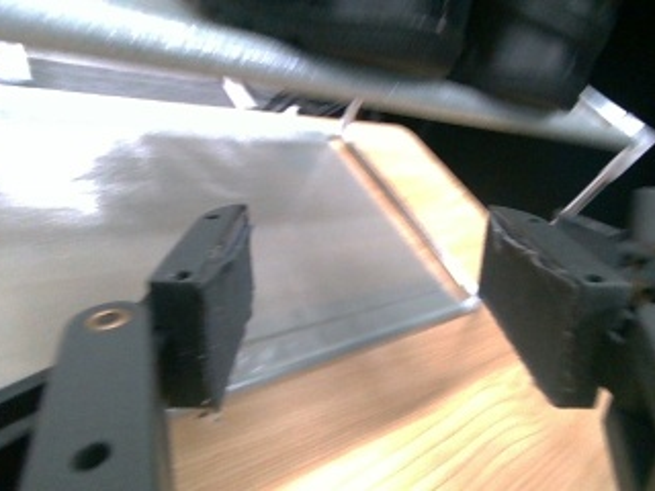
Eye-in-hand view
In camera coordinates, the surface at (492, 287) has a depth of 10 centimeters.
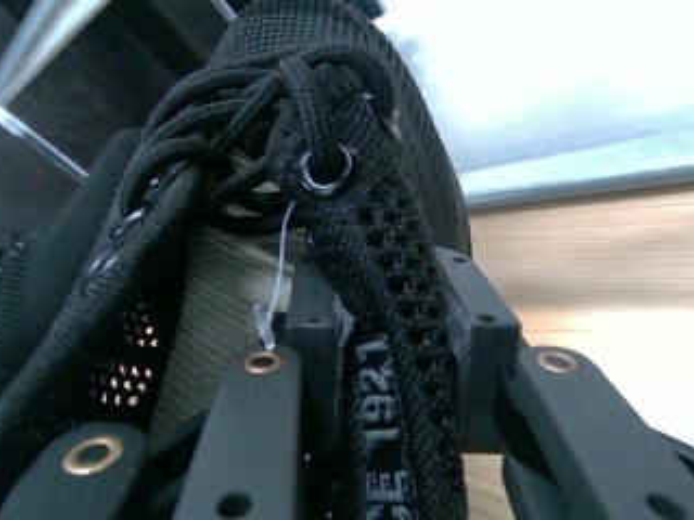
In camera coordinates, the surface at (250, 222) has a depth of 11 centimeters.
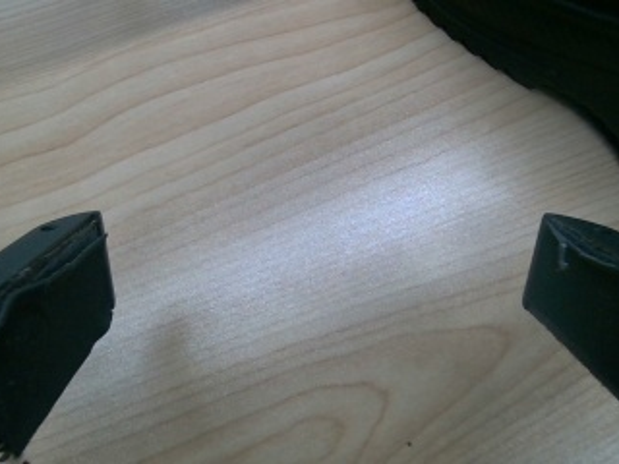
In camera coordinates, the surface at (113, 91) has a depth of 15 centimeters.
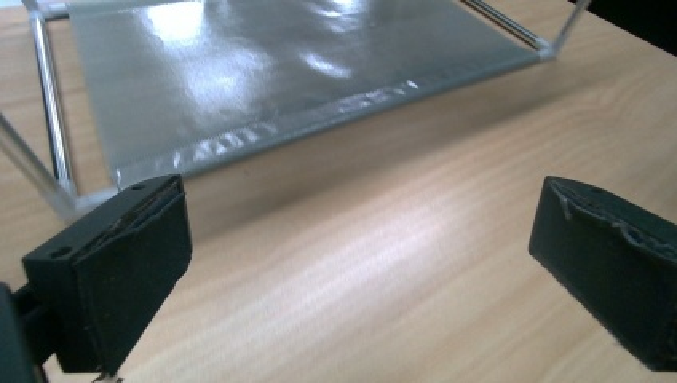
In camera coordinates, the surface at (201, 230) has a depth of 22 centimeters.
